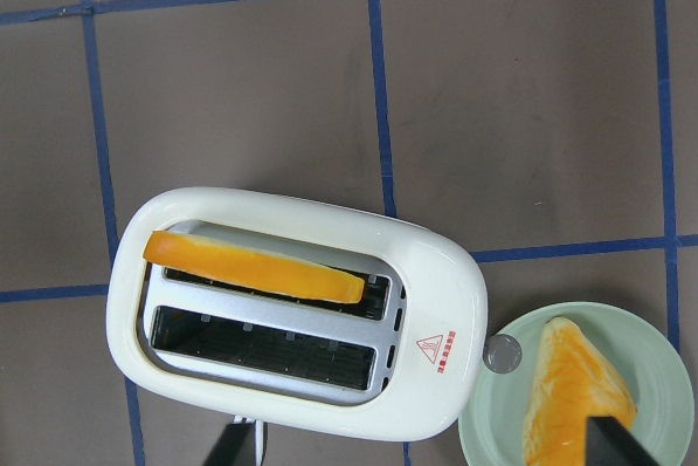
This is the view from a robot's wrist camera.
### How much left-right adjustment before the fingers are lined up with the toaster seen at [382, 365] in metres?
Relative to the jaws, the side-to-side position of the toaster is 0.009m left.

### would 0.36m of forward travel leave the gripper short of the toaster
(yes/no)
No.

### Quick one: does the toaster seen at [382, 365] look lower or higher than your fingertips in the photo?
In the photo, the toaster seen at [382, 365] appears higher than the fingertips.

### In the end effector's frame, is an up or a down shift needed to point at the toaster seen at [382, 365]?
For pointing at the toaster seen at [382, 365], the required vertical shift in the tool frame is down.

